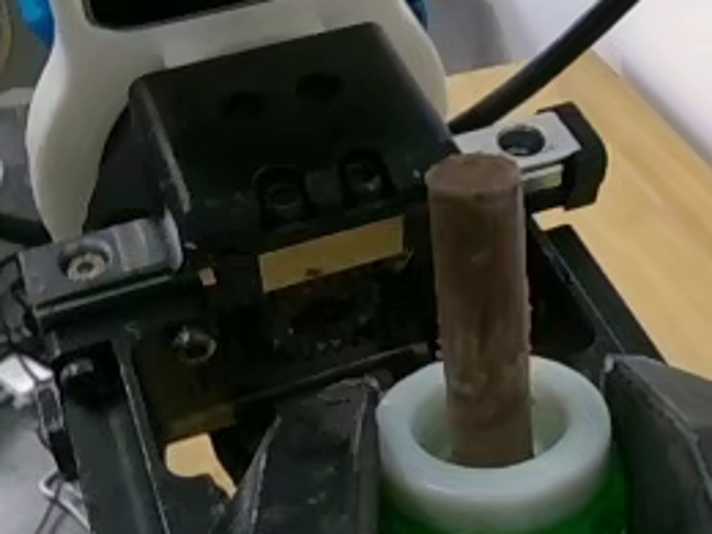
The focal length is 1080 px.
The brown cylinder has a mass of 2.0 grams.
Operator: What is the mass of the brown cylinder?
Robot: 2.0 grams.
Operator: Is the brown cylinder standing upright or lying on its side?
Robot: The brown cylinder is standing upright.
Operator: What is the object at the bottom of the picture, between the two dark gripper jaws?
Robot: It is a round, hollow object with a thick white rim and a green lower part.
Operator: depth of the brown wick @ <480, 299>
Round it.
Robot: 0.09 m
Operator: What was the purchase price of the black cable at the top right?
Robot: The photo cannot show its price.
